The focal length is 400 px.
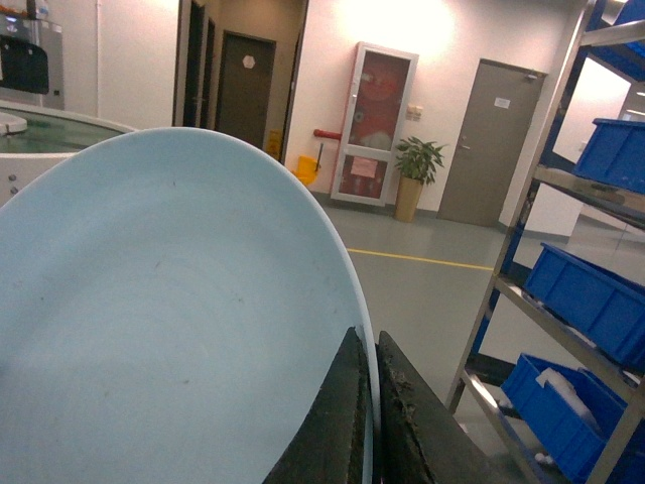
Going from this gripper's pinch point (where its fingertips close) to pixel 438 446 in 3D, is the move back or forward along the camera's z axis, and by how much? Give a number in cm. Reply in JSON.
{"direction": "back", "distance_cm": 3.6}

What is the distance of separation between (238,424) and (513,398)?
5.366 ft

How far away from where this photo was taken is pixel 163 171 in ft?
0.46

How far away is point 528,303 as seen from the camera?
133.2 centimetres

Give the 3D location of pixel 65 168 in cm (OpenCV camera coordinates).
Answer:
(-9.4, -3.0, 14.5)

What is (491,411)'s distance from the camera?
4.726 ft

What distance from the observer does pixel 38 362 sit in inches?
5.51

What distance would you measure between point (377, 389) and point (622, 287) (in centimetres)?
126.2

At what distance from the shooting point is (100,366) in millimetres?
133

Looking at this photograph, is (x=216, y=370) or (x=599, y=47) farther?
(x=599, y=47)

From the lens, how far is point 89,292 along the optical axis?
14.7cm

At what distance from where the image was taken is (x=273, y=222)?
0.12 m

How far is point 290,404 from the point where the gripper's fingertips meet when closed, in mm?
26

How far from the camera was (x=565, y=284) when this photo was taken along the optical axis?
4.175 feet

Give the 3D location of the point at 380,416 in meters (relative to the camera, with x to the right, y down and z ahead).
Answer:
(0.011, 0.034, 0.083)

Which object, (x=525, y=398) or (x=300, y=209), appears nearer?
(x=300, y=209)

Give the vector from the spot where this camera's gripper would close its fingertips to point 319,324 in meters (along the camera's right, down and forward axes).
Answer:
(-0.011, -0.004, 0.005)

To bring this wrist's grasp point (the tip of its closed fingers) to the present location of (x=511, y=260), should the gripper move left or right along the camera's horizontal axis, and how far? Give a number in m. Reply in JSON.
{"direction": "right", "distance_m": 0.679}

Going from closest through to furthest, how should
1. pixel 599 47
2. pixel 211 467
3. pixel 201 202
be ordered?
pixel 211 467 < pixel 201 202 < pixel 599 47

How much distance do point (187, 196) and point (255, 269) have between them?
3.8 cm

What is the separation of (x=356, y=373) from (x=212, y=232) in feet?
0.26

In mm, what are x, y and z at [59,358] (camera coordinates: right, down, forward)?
(-92, 37, 139)

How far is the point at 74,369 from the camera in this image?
0.445 feet

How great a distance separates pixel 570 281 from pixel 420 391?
1.39 meters

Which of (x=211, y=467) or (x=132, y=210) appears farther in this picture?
(x=132, y=210)

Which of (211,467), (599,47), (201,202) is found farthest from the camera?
(599,47)

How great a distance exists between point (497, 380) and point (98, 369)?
5.892 ft
